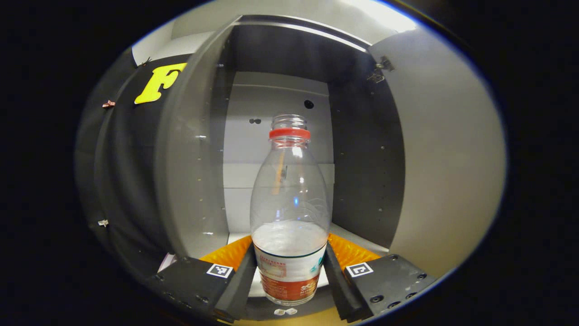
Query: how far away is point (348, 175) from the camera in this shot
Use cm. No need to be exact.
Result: 40 cm.
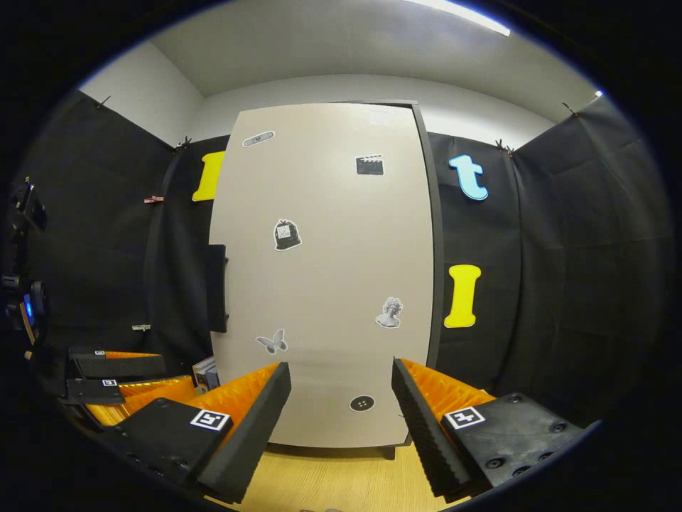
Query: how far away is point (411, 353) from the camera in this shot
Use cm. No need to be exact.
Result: 32 cm.
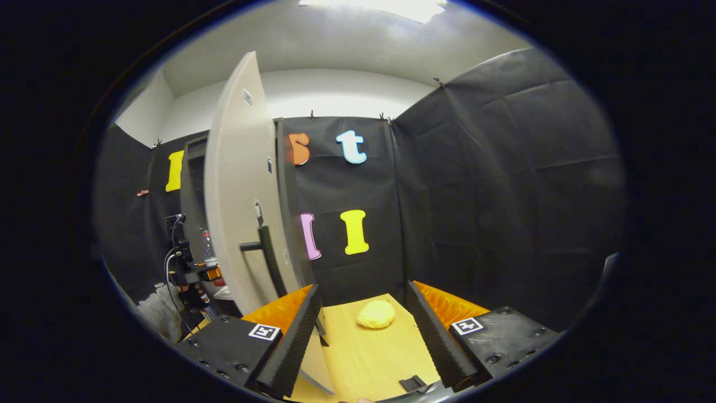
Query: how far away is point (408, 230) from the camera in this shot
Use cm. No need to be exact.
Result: 119 cm.
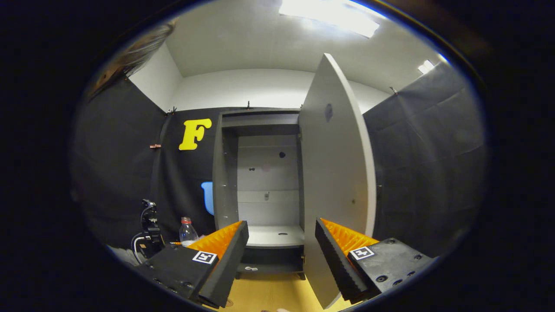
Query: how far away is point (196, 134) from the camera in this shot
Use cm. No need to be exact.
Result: 101 cm.
